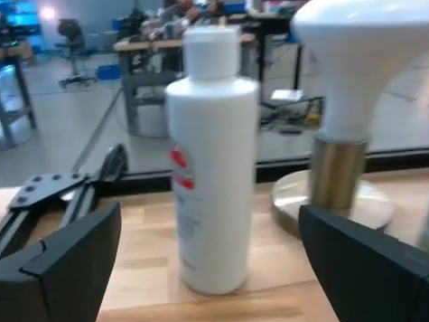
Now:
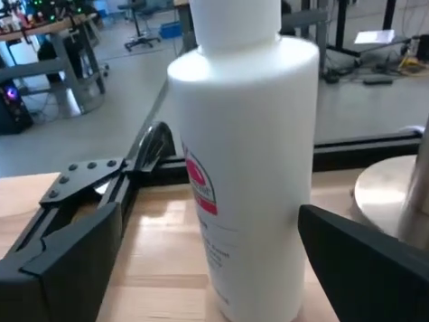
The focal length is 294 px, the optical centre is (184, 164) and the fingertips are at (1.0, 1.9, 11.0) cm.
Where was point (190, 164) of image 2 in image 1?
[176, 154]
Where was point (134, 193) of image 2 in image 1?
[96, 201]
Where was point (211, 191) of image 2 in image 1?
[191, 171]
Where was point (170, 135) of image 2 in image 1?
[125, 156]
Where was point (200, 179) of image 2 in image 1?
[183, 163]
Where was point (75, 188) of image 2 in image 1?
[42, 196]
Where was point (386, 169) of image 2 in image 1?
[290, 180]
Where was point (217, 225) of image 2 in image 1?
[193, 198]
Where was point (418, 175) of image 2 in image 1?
[311, 181]
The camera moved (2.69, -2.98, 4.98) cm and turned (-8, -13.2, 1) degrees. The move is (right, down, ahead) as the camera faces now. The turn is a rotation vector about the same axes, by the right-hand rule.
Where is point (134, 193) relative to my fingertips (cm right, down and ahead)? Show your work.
Match in image 1: (96, 201)
Lens distortion: small
With the camera's turn undone = (96, 201) rotated by (8, 13.2, -1) degrees = (167, 160)
Parallax in x = 167 - 134 = 33 px
Pixels from centre = 167 - 184 = -17 px
Depth = (focal length * move right - pixels from centre * move ahead) / parallax = (294 * 2.69 - (-17) * 4.98) / 33 = (790.86 - (-84.66)) / 33 = 875.52 / 33 = 26.5 cm
Right of the camera = (x - centre x) * depth / focal length = (134 - 184) * 26.5 / 294 = -4.5 cm
Down from the camera = (y - centre y) * depth / focal length = (193 - 164) * 26.5 / 294 = 2.6 cm
Offset = (right, down, depth) - fingertips = (-4.5, 2.6, 26.5) - (1.0, 1.9, 11.0) = (-5.5, 0.7, 15.5) cm
Would closing now pinch that exact spot? no
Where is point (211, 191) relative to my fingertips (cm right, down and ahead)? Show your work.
Match in image 1: (191, 171)
Lens distortion: small
With the camera's turn undone = (191, 171) rotated by (8, 13.2, -1) degrees = (261, 128)
Parallax in y = 128 - 191 = -63 px
Pixels from centre = 128 - 164 = -36 px
Depth = (focal length * move down - pixels from centre * move ahead) / parallax = (294 * (-2.98) - (-36) * 4.98) / (-63) = (-876.12 - (-179.28)) / (-63) = -696.84 / (-63) = 11.1 cm
Right of the camera = (x - centre x) * depth / focal length = (211 - 184) * 11.1 / 294 = 1.0 cm
Down from the camera = (y - centre y) * depth / focal length = (191 - 164) * 11.1 / 294 = 1.0 cm
Offset = (right, down, depth) - fingertips = (1.0, 1.0, 11.1) - (1.0, 1.9, 11.0) = (0.0, -0.9, 0.1) cm
Would closing now pinch that exact spot? yes
